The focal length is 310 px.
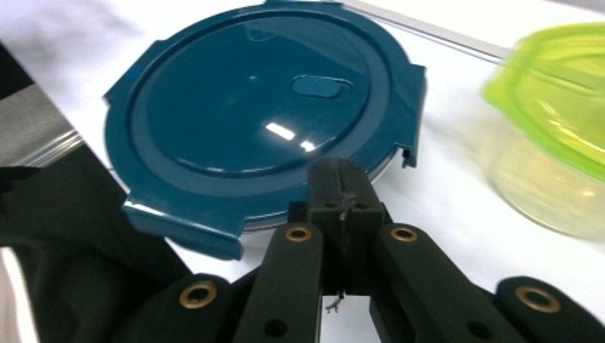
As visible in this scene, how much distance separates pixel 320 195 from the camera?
8.2 centimetres

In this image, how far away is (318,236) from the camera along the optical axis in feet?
0.233

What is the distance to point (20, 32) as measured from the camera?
0.353 meters

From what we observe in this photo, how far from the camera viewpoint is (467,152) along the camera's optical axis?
194 mm

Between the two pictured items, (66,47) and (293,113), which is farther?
(66,47)

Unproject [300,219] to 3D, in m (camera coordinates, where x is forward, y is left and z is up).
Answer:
(0.085, 0.000, -0.013)

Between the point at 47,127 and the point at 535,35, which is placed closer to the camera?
the point at 535,35

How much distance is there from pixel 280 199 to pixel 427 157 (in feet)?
0.422

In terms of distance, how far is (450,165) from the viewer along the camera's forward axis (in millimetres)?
190

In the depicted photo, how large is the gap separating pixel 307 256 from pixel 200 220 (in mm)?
45

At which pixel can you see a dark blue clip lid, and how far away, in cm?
(260, 122), 14.0 cm

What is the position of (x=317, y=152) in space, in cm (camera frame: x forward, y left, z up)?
(12.1, -0.6, 0.7)

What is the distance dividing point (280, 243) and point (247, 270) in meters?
0.107

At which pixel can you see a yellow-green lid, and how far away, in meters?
(557, 135), 0.124 meters

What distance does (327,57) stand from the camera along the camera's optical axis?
0.538 ft

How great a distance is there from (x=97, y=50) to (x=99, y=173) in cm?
12.6

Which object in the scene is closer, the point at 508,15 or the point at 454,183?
the point at 454,183

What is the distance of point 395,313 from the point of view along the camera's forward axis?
2.61 inches

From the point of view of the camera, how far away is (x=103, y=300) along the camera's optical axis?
22.3 centimetres
